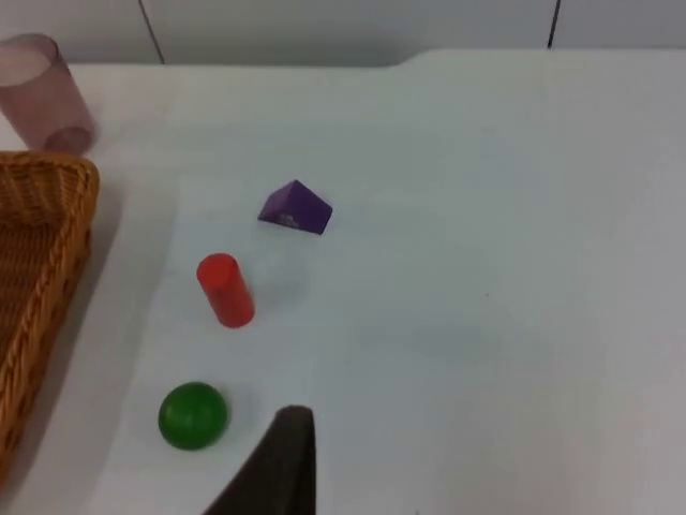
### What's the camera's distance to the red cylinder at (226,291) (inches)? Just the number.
17.8

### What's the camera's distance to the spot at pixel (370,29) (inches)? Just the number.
26.0

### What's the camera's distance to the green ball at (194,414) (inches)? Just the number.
16.6

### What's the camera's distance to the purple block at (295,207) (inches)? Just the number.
20.6

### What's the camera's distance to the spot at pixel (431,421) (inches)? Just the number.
17.4

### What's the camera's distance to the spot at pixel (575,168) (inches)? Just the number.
21.9

